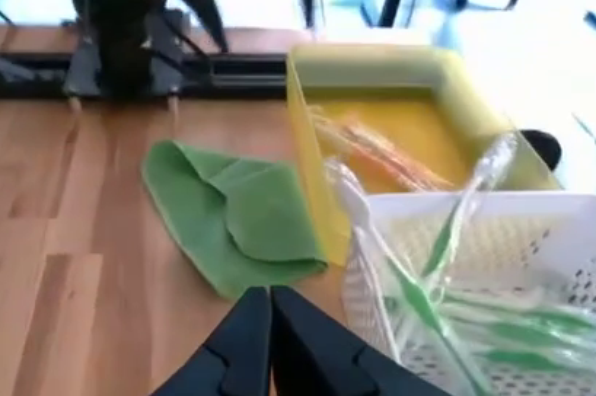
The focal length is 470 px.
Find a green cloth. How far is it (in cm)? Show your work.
Position in the image: (229, 201)
Endpoints: (170, 231), (298, 187)
Apparent size = √((298 - 170)² + (231 - 187)²) = 135 px
True size ≈ 11.9 cm
Depth = focal length · true size / apparent size = 470 · 11.9 / 135 = 41.4 cm
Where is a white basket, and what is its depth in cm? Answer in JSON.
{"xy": [563, 233], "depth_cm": 34.3}
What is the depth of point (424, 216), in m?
0.325
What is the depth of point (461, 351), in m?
0.301
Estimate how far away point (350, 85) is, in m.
0.536
